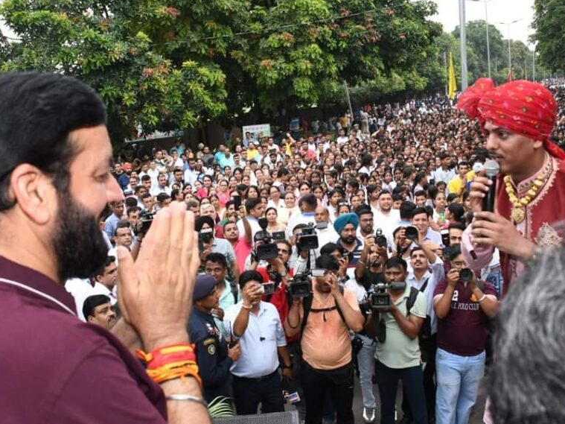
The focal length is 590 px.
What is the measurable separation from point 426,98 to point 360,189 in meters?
48.6

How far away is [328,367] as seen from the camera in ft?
15.4

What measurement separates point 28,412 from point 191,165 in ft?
45.5

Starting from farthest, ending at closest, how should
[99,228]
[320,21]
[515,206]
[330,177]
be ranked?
[320,21] > [330,177] > [515,206] > [99,228]

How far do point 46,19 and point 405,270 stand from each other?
13679 millimetres

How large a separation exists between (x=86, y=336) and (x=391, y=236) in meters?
6.35

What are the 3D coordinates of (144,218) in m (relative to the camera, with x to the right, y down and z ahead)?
(-1.09, 0.05, 4.60)

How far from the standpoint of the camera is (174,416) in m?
1.19

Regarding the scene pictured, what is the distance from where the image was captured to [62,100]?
43.8 inches

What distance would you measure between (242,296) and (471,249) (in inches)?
96.6

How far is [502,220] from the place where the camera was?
217 centimetres

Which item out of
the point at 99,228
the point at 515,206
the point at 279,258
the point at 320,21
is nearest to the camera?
the point at 99,228

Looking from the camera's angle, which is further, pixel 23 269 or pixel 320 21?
pixel 320 21

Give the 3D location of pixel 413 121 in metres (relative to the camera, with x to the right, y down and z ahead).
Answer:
(7.02, -4.84, 32.30)

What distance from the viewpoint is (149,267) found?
1276 mm

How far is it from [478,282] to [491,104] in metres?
2.51

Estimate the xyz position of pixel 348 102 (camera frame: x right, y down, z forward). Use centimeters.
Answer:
(351, -583, 3185)

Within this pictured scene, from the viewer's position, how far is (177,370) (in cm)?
122

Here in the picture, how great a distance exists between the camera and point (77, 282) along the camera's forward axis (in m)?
5.12

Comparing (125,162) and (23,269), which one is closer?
(23,269)

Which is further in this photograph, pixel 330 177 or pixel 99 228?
pixel 330 177

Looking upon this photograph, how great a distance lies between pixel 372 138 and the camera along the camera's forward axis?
904 inches

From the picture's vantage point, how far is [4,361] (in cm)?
92
